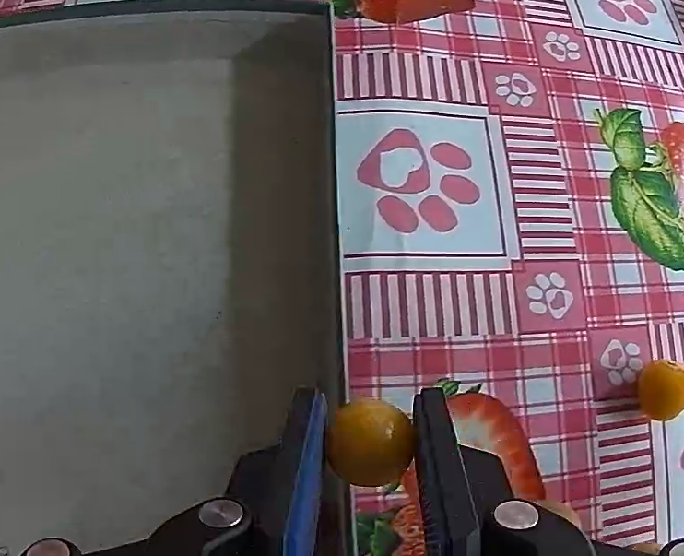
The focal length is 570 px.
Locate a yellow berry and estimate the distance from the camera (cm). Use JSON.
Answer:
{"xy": [369, 442], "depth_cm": 11.0}

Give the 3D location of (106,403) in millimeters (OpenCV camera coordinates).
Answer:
(-81, 43, 181)

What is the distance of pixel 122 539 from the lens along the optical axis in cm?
16.9

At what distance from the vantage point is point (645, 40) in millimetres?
250

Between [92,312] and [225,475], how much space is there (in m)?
0.074

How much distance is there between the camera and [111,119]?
21.1cm

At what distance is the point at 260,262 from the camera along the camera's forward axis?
20.0cm

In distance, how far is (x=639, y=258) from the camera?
21.4 centimetres

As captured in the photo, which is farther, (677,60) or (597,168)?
(677,60)

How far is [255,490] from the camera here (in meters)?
0.082

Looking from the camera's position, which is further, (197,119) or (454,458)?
(197,119)

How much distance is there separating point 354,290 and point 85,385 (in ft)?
0.335

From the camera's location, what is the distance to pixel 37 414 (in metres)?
0.178

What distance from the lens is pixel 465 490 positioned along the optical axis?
80mm

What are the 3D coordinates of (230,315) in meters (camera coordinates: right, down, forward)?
(-0.038, 0.013, 0.194)

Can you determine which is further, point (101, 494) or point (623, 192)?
point (623, 192)

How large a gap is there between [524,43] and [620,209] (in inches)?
3.54

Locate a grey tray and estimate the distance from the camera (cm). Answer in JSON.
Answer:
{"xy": [69, 219], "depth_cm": 19.8}

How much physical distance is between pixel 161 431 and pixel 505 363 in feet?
0.405
